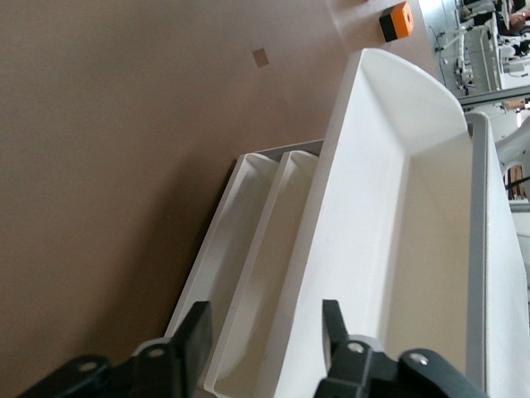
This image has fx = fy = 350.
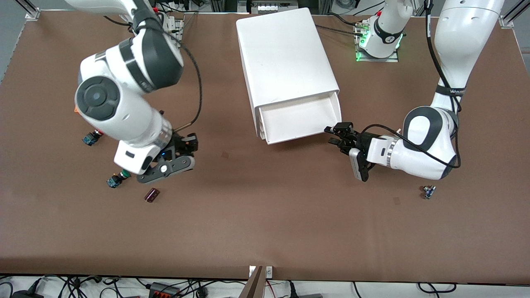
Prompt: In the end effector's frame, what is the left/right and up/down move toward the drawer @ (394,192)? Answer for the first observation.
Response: Move the gripper 0.111m to the right and 0.042m up.

